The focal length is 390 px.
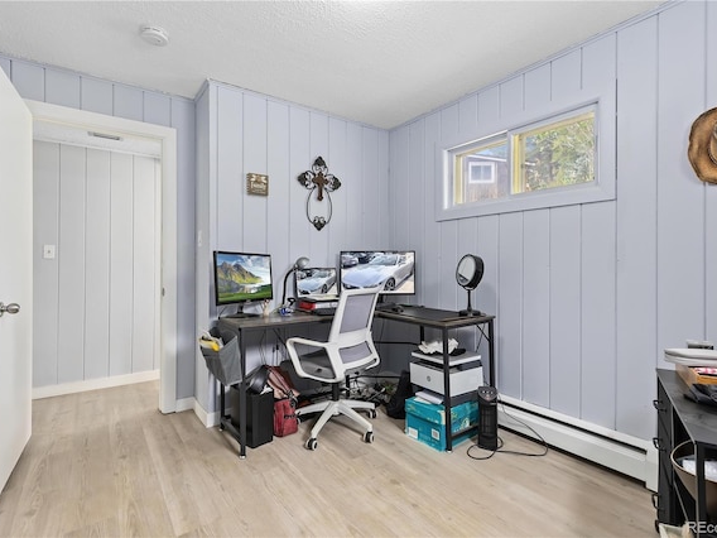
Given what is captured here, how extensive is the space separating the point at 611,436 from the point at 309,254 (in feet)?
7.68

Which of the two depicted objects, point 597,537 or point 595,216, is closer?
point 597,537

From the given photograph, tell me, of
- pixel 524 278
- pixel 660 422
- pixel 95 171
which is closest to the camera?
pixel 660 422

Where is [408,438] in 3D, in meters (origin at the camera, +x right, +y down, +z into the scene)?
(0.32, 1.09, 2.48)

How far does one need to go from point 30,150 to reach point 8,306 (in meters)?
1.06

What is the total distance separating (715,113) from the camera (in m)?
1.70

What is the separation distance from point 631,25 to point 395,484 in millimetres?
2639

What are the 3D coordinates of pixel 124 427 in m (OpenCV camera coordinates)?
(-1.58, 1.07, 2.65)

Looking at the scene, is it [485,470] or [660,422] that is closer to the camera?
[660,422]

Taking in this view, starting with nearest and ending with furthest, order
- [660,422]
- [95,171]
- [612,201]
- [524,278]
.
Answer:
[660,422], [612,201], [524,278], [95,171]

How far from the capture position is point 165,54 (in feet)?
7.73

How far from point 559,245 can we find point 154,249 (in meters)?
3.53

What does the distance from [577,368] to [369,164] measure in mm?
2355

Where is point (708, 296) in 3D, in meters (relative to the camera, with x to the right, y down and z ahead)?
(1.59, 0.12, 1.74)

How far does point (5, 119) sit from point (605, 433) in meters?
3.42

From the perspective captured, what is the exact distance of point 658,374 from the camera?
145cm

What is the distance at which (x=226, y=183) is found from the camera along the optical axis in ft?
9.15

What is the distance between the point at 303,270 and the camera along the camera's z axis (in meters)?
3.06

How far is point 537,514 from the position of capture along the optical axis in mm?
1702

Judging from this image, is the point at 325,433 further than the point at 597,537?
Yes

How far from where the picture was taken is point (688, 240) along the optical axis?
180cm

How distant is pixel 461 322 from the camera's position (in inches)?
94.3

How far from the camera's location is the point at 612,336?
81.5 inches
